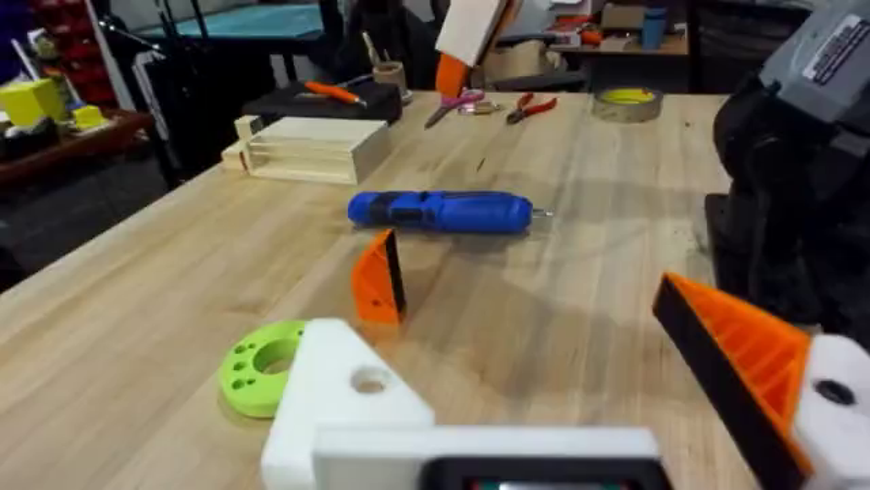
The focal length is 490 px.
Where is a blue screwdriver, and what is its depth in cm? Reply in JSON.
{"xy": [442, 211], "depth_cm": 52.6}
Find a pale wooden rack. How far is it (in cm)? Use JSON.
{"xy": [313, 147], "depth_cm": 69.4}
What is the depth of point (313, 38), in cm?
174.5
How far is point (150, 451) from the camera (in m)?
0.34
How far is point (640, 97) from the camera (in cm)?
80.0
